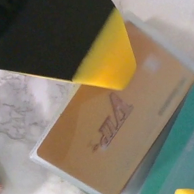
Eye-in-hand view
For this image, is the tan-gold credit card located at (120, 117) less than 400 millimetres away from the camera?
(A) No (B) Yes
B
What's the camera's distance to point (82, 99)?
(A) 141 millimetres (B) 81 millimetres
A
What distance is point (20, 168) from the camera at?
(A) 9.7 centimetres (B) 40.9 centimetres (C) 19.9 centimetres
C
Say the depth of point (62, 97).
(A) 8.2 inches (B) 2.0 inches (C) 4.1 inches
A
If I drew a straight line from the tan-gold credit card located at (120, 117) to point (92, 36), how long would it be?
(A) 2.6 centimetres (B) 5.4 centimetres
B
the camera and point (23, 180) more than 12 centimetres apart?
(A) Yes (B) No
A
